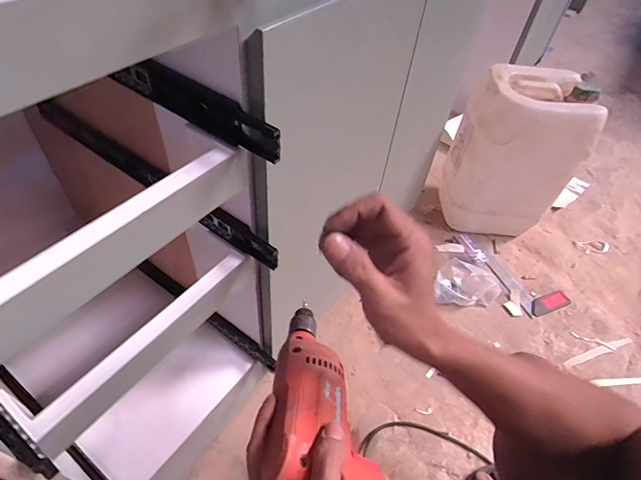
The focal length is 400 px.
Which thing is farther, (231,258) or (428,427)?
(428,427)

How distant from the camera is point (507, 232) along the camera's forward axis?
1.175m

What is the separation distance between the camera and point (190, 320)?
2.379 ft

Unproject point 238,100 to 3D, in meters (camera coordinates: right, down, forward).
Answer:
(-0.074, -0.125, 0.360)

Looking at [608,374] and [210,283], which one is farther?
[608,374]

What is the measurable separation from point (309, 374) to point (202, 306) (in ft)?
1.290

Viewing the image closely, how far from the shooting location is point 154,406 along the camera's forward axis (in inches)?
26.37

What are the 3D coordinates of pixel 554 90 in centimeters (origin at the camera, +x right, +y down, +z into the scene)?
(56.6, -36.3, 97.3)

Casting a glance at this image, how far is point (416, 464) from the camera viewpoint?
30.51 inches

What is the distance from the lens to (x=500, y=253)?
3.806 ft

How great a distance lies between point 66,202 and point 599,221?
5.074 feet

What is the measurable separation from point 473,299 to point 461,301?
0.099 feet

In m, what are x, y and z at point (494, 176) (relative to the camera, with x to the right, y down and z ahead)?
(0.446, -0.164, 1.031)

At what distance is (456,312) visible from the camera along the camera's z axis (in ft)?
3.284

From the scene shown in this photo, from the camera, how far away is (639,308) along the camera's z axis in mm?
1103

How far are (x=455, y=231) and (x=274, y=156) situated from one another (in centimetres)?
95.5

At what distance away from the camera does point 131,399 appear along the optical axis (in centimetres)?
66.4

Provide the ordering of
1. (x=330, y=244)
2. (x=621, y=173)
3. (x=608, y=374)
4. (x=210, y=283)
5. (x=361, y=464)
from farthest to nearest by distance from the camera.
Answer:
(x=621, y=173) > (x=608, y=374) > (x=210, y=283) > (x=361, y=464) > (x=330, y=244)

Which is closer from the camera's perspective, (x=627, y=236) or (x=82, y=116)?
(x=82, y=116)

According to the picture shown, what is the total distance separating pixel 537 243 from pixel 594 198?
1.228ft

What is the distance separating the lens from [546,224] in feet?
4.248

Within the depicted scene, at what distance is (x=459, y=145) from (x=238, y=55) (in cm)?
88.0

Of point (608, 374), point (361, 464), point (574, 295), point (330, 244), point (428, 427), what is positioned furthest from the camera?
point (574, 295)
